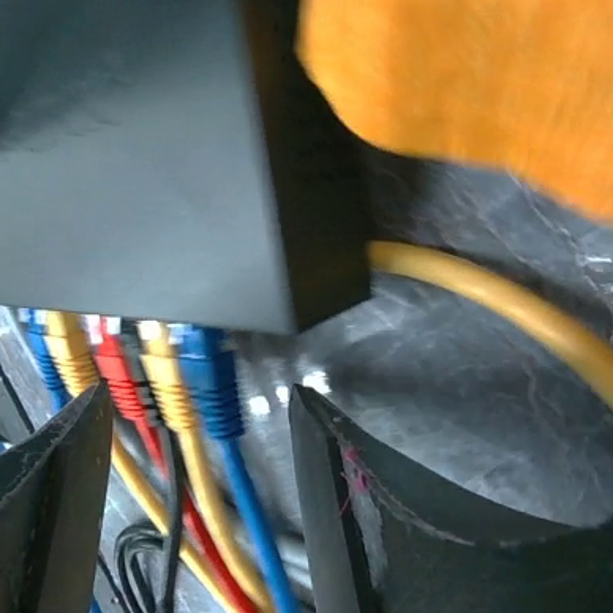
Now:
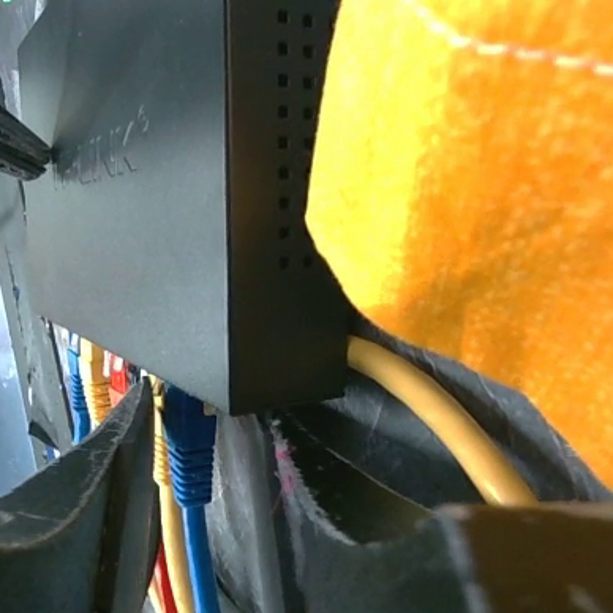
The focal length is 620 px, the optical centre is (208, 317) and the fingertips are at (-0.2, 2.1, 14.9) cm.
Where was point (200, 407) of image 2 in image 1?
[220, 345]
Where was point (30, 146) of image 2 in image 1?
out of view
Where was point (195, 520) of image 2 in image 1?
[233, 454]
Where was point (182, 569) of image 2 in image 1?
[220, 509]
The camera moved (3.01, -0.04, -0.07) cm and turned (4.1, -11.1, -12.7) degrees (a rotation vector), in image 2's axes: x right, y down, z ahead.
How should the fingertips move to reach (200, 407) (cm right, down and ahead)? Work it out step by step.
Match in image 1: (220, 345)
Lens distortion: small
With the camera's turn undone = (220, 345) rotated by (-4.1, 11.1, 12.7) degrees = (330, 406)
Disparity in x = 330 - 200 = 130 px
Pixels from centre = 330 - 208 = 122 px
Depth = (focal length * move right - pixels from centre * move ahead) / disparity = (620 * 3.01 - 122 * (-0.07)) / 130 = (1866.2 - (-8.54)) / 130 = 1874.74 / 130 = 14.4 cm
Right of the camera = (x - centre x) * depth / focal length = (200 - 208) * 14.4 / 620 = -0.2 cm
Down from the camera = (y - centre y) * depth / focal length = (407 - 317) * 14.4 / 620 = 2.1 cm
From the fingertips = (right, down, depth) - fingertips = (-0.2, 2.1, 14.4) - (-0.2, 2.1, 14.9) = (0.0, 0.0, -0.5) cm
If I closed now, would that point be between the fingertips? yes
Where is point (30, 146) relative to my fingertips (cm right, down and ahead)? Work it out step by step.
Match in image 1: out of view, so can't triangulate
Depth by eye ~ 18.6 cm
Right of the camera = (x - centre x) * depth / focal length = (30 - 208) * 18.6 / 620 = -5.3 cm
Down from the camera = (y - centre y) * depth / focal length = (146 - 317) * 18.6 / 620 = -5.1 cm
From the fingertips = (right, down, depth) - fingertips = (-5.3, -5.1, 18.6) - (-0.2, 2.1, 14.9) = (-5.1, -7.2, 3.7) cm
If I closed now, would that point be between the fingertips? no
